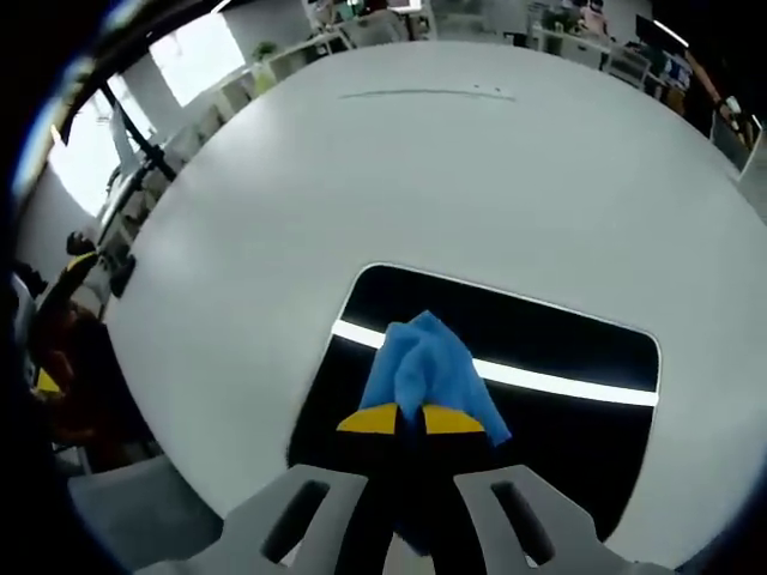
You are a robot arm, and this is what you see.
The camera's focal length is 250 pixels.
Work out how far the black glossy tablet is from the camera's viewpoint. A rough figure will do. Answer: Around 0.11m.
